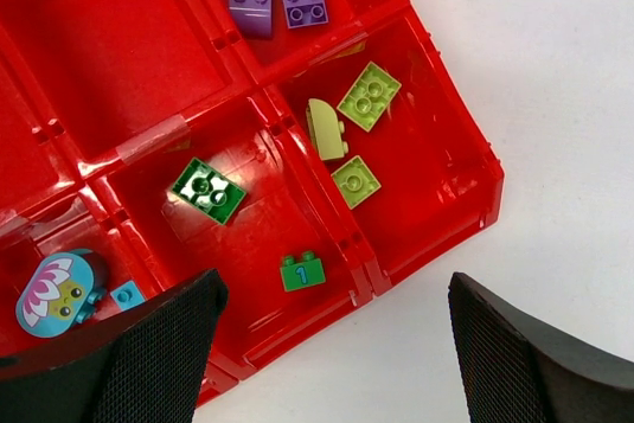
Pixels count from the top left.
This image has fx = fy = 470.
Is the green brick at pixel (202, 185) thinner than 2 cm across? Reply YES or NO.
NO
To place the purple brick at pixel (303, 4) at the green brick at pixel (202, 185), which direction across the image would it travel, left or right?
left
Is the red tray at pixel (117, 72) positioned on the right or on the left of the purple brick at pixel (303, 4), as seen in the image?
left
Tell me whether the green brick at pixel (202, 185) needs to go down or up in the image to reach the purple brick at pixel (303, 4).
up
